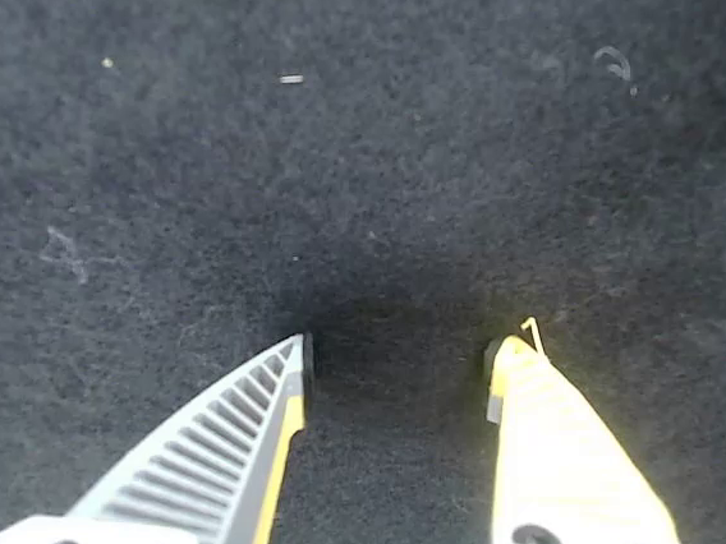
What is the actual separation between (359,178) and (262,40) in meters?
0.03

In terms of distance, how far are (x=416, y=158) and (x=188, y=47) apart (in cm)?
3.8

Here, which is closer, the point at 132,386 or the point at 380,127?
the point at 380,127

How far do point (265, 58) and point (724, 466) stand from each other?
13.3 cm

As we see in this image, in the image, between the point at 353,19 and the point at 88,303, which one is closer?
the point at 353,19

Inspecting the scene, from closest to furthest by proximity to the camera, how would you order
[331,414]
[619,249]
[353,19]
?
[353,19], [619,249], [331,414]

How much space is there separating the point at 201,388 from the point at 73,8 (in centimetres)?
7.4

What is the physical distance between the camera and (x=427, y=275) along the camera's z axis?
10.6cm

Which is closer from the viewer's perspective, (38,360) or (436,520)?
(38,360)

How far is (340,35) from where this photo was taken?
8.4 cm

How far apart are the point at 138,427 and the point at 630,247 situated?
0.10m

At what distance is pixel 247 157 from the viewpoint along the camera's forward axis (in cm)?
9.3

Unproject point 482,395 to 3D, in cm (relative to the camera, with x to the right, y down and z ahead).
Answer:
(2.5, 2.6, 12.3)

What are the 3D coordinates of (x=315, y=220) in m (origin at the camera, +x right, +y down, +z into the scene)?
(-0.008, -0.009, 0.100)

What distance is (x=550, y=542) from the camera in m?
0.07

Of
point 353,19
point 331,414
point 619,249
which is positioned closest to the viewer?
point 353,19

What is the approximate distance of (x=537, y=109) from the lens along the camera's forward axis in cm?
9.0

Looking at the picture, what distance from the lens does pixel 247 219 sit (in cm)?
9.9

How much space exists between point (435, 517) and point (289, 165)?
9.8 centimetres

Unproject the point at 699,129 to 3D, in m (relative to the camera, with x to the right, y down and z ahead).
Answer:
(0.052, -0.022, 0.093)

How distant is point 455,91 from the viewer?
0.290 ft

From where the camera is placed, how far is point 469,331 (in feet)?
0.37

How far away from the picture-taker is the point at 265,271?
105 millimetres
